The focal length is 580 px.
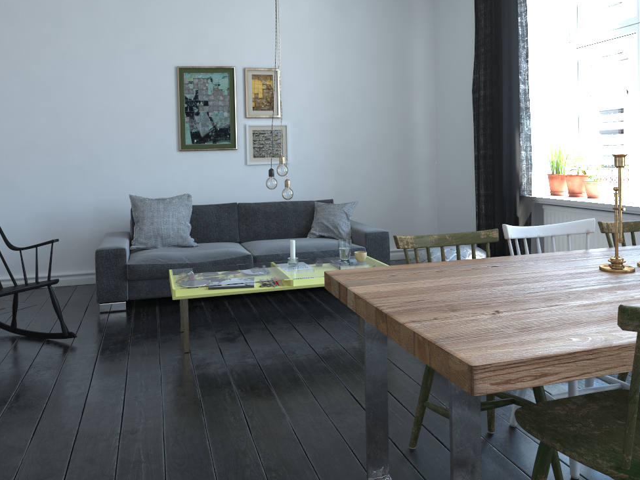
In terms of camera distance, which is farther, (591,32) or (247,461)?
(591,32)

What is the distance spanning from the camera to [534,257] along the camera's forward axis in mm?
2318

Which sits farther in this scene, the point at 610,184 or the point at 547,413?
the point at 610,184

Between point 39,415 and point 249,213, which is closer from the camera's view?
point 39,415

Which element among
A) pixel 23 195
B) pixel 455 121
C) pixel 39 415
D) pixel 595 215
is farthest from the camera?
pixel 455 121

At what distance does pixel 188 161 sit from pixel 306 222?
1.30 meters

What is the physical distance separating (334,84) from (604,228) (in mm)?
3857

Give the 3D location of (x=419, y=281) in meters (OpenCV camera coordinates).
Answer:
(0.33, 0.14, 1.95)

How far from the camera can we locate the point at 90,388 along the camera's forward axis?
3013mm

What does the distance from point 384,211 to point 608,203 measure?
261cm

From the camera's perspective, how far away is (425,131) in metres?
6.22

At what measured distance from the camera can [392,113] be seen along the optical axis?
6.08 metres

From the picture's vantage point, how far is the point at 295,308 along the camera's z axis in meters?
4.42

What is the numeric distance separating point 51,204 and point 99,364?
2.48 meters

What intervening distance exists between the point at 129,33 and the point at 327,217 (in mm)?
2536

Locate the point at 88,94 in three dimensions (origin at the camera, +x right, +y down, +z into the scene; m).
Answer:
(-2.13, -1.33, 5.22)

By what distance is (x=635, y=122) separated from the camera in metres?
4.26

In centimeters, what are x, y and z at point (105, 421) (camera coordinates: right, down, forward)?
(-94, 78, 265)

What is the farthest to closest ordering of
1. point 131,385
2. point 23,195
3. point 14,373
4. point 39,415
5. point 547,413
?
point 23,195, point 14,373, point 131,385, point 39,415, point 547,413

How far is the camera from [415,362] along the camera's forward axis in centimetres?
327

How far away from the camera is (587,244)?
8.18ft

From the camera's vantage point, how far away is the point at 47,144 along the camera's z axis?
204 inches

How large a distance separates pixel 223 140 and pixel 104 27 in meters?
1.51
